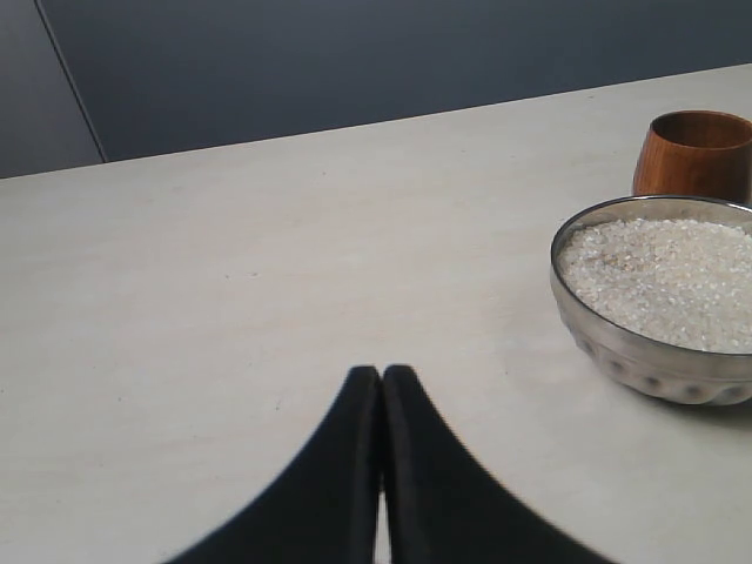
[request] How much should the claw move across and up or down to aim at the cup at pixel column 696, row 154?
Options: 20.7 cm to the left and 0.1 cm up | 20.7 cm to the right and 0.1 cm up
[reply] 20.7 cm to the right and 0.1 cm up
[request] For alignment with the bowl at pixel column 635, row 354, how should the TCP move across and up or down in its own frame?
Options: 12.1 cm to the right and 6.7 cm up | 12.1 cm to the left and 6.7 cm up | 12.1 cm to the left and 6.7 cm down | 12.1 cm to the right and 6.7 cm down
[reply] 12.1 cm to the right and 6.7 cm down
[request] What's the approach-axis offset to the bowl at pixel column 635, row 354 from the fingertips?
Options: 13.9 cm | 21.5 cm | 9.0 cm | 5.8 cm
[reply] 13.9 cm
